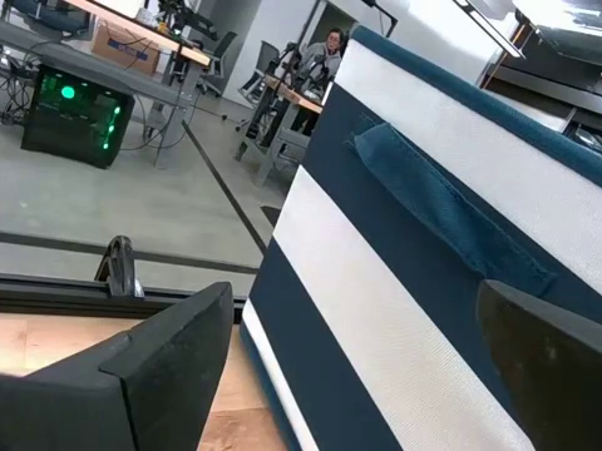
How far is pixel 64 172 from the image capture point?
2255 mm

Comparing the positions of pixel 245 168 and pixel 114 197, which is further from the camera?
pixel 245 168

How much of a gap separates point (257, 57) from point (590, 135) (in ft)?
10.399

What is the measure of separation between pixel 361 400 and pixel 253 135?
3.442 meters

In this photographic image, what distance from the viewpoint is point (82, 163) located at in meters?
2.420

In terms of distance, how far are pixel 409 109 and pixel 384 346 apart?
0.136 m

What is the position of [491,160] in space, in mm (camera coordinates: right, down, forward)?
(89, -30, 185)

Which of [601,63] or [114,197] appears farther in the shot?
[601,63]

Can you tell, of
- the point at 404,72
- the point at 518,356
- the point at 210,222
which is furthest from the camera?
the point at 210,222

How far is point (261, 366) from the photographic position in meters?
0.341

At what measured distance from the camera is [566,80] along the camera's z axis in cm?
355.5

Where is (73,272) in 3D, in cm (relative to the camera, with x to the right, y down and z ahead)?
(-89.1, 18.5, 163.0)

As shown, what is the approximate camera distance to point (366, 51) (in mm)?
256

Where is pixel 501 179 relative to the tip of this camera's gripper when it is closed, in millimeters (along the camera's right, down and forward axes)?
(75, -41, 72)

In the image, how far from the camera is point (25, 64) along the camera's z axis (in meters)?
2.504

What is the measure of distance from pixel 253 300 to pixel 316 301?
9.1 cm

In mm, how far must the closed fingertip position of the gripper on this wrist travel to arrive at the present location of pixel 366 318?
143

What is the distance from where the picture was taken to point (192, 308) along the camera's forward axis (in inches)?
3.41

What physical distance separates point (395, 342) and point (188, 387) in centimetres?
16.7

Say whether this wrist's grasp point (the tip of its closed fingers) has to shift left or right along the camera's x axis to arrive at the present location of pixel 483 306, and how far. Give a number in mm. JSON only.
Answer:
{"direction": "right", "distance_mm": 31}

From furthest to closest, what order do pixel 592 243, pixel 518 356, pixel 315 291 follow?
1. pixel 315 291
2. pixel 592 243
3. pixel 518 356

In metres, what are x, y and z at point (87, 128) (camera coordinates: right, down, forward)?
(-1.214, -0.552, 2.369)

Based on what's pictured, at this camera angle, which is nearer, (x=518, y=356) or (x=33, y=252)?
(x=518, y=356)

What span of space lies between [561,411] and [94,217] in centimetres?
221.0

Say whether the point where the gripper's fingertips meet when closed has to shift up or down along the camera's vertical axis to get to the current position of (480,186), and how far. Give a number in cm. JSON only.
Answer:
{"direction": "up", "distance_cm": 3.9}

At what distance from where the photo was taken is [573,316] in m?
0.079

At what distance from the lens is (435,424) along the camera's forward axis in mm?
199
